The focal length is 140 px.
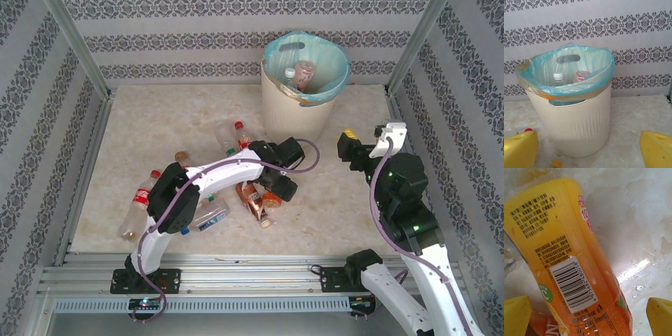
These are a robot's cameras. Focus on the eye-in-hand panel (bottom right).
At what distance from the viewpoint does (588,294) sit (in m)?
0.086

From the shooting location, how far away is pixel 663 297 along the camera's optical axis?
0.514 ft

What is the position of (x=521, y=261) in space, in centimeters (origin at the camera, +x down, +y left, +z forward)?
(0.9, 6.8, 14.1)

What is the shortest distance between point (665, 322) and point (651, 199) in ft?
0.358

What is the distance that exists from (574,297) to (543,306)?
0.085 metres

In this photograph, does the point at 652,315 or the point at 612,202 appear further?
the point at 612,202

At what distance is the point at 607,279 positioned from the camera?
93 millimetres

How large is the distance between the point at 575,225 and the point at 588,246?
0.051 ft

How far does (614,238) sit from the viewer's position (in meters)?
0.140

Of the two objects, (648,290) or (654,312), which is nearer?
(654,312)

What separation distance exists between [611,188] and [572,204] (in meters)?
0.066

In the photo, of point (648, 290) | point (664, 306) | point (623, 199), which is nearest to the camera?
point (664, 306)

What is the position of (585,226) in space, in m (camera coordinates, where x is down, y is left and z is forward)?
(-0.016, 0.002, 0.087)

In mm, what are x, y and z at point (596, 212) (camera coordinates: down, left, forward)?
(-38, -8, 134)

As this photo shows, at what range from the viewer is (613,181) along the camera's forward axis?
0.422 feet

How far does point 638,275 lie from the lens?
150mm

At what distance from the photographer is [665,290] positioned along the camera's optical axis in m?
0.155

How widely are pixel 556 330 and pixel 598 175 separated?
0.487 feet

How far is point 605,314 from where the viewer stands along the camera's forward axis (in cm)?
9.0

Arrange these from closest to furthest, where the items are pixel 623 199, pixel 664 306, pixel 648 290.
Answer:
1. pixel 664 306
2. pixel 623 199
3. pixel 648 290

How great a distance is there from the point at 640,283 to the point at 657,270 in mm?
22

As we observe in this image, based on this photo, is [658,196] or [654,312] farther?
[658,196]

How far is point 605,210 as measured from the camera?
0.134 m
